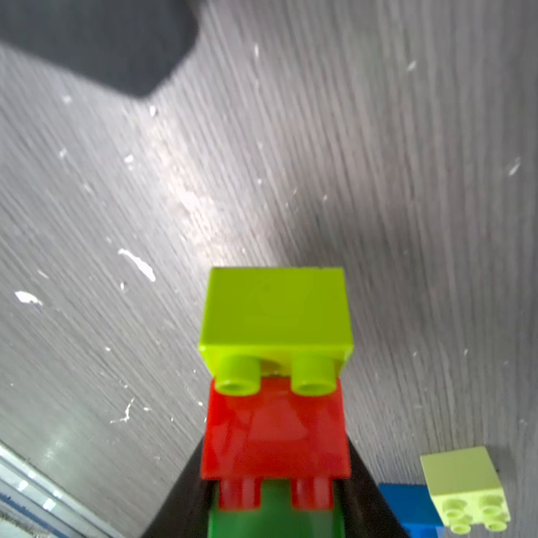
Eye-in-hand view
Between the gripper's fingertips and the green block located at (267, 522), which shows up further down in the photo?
the green block located at (267, 522)
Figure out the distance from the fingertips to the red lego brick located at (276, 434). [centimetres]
3.2 cm
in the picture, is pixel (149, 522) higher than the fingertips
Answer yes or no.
no
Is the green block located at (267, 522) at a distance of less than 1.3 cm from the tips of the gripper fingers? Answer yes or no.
no
